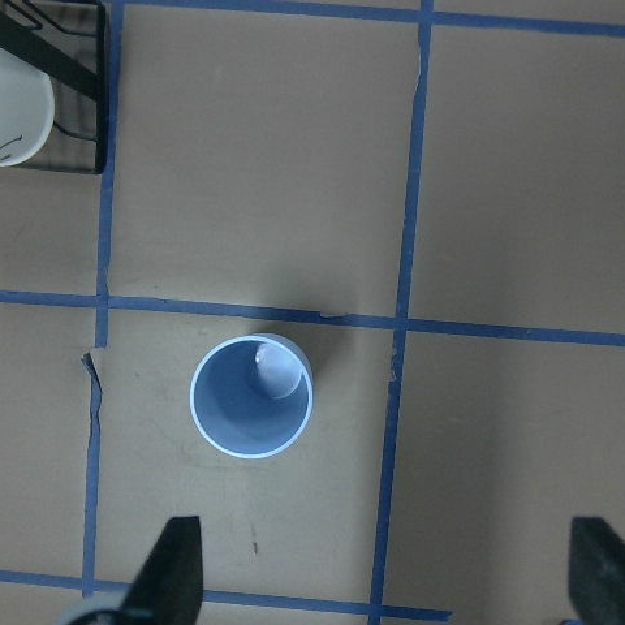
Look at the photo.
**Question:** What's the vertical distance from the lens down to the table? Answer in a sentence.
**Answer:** The camera is at 0.485m.

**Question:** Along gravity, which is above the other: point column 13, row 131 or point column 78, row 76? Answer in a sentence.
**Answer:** It's point column 13, row 131.

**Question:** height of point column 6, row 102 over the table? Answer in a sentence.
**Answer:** It's 0.122m up.

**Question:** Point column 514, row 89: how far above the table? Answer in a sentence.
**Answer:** Its height is 0.000m.

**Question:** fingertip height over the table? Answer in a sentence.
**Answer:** The tips are 0.329m up.

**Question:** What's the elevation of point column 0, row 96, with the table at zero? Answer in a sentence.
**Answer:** It's 0.128m up.

